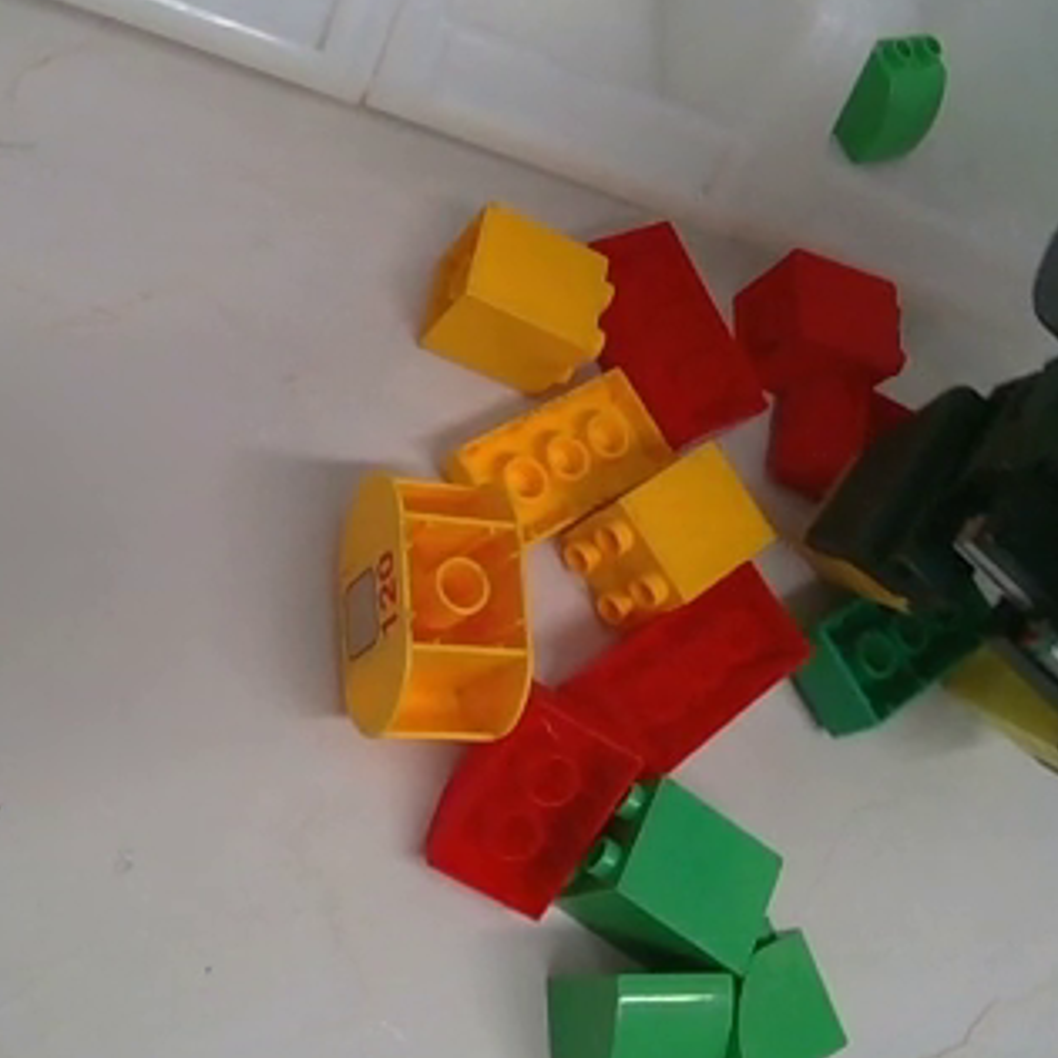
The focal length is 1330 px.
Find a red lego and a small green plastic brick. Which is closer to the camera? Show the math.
Red lego: at (666, 334), depth ≈ 37.4 cm
Small green plastic brick: at (636, 1039), depth ≈ 29.3 cm
Compare the depths: 29.3 < 37.4
Closer: small green plastic brick
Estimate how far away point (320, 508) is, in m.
0.336
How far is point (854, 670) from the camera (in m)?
0.360
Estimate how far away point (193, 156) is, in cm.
35.6
